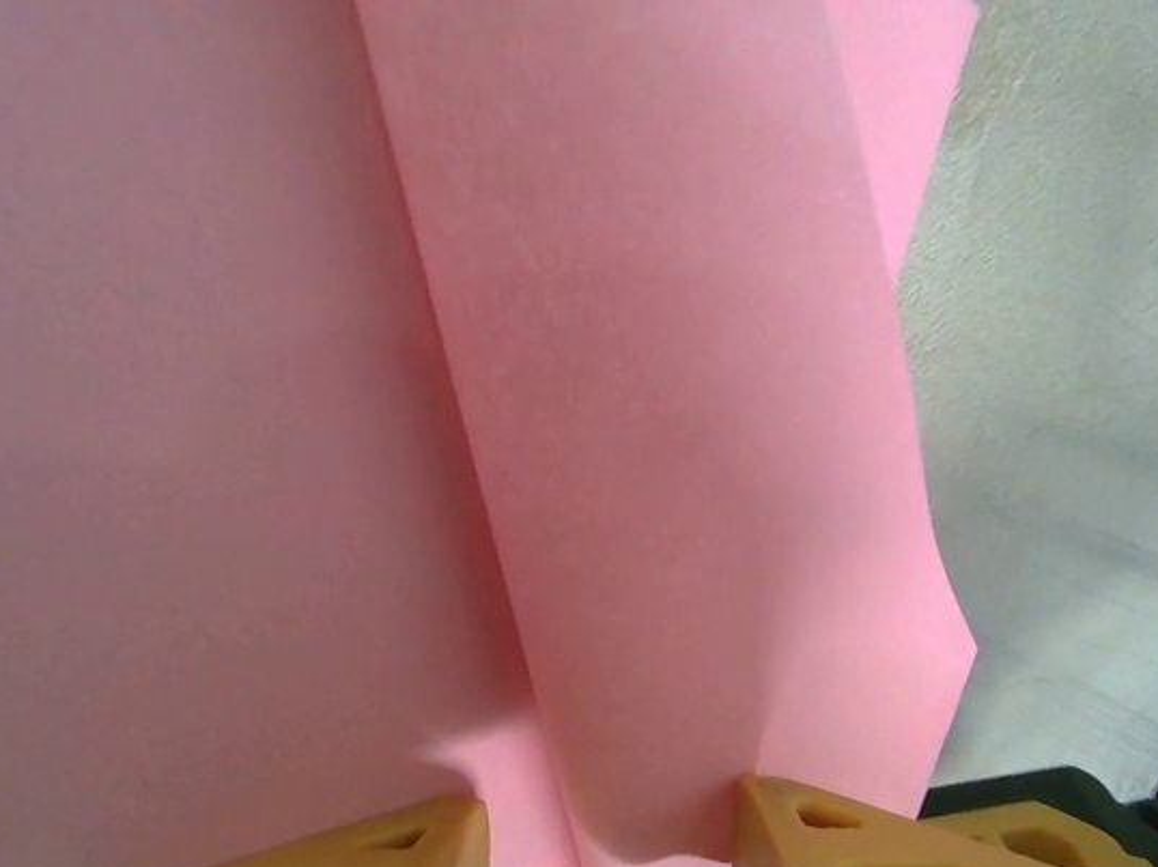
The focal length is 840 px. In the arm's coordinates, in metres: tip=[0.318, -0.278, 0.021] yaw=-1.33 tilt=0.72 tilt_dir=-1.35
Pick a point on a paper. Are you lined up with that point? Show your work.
Paper: pixel (233, 431)
Where the gripper would land if lowered vertically: (596, 817)
Gap right in the image ≈ -0.028 m
Gap up in the image ≈ 0.051 m
Image right, in the arm's axes = (cos(yaw), sin(yaw)) = (cos(-1.33), sin(-1.33)) = (0.238, -0.971)
Image up, in the arm's axes = (-sin(yaw), cos(yaw)) = (0.971, 0.238)
Move = gap right × image right + gap up × image up = -0.028 × (0.238, -0.971) + 0.051 × (0.971, 0.238) = (0.043, 0.039) m
Target = tip + move = (0.318, -0.278) + (0.043, 0.039) = (0.361, -0.239) m
Length of the move = √(0.043² + 0.039²) = 0.058 m
Lined up (within 0.02 m)? 0.058 ≥ 0.02, so no
